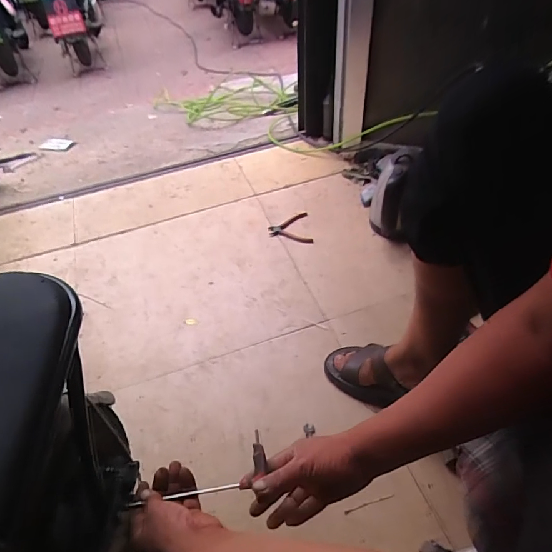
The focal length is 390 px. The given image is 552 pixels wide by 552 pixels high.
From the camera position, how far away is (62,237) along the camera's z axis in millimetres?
1282

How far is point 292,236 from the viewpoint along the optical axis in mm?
1218

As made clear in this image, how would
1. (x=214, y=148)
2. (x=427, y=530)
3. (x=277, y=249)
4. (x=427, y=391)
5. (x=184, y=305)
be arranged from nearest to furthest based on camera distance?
(x=427, y=391)
(x=427, y=530)
(x=184, y=305)
(x=277, y=249)
(x=214, y=148)

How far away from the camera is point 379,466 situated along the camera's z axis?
1.471ft

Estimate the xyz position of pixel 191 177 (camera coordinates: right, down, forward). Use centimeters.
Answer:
(-31.0, -35.3, 149.9)

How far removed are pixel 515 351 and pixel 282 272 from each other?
0.754m

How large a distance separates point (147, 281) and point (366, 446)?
0.830m

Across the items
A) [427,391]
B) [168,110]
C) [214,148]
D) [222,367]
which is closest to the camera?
[427,391]

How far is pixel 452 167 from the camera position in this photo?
462 millimetres

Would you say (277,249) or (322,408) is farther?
(277,249)

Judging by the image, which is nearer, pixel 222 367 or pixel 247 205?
pixel 222 367

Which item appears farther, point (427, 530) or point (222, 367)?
point (222, 367)

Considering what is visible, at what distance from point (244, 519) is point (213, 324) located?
462mm

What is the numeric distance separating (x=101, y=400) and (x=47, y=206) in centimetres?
111.7

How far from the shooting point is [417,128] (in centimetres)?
129.6

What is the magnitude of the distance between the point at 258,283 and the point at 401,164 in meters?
0.479

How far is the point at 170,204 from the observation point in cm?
140.9

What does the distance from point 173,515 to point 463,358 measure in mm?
358

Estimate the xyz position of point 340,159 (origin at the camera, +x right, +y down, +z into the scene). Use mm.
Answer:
(240, -425, 1527)

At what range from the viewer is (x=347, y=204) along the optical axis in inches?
53.09

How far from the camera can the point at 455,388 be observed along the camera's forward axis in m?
0.420

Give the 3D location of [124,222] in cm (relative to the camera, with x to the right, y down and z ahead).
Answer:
(-50.0, -16.9, 132.5)

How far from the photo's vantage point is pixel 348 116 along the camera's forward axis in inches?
58.58
